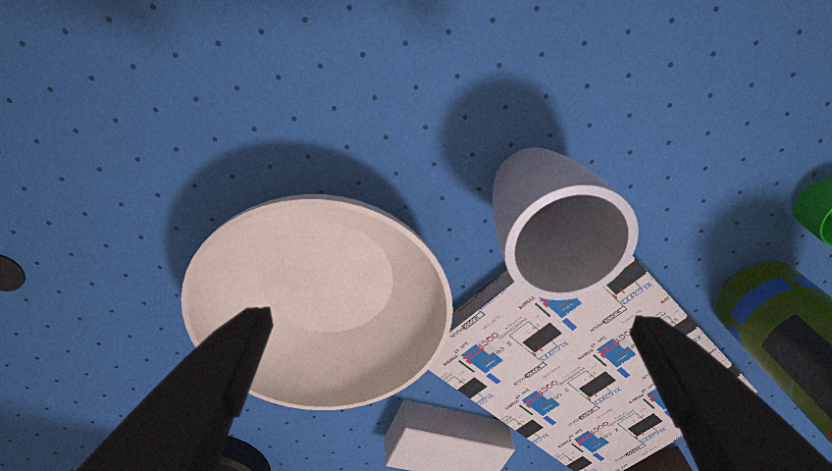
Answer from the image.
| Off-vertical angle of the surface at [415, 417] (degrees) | 0 |
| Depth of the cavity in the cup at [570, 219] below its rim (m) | 0.061 |
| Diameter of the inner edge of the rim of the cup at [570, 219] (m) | 0.049 |
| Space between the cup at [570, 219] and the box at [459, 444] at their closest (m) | 0.150 |
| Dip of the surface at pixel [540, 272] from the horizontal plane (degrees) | 87 |
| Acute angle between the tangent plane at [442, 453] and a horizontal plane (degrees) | 0 |
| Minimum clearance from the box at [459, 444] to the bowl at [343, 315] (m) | 0.045 |
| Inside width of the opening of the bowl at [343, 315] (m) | 0.133 |
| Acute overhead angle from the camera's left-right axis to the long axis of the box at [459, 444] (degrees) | 21 |
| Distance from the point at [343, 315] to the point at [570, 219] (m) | 0.144 |
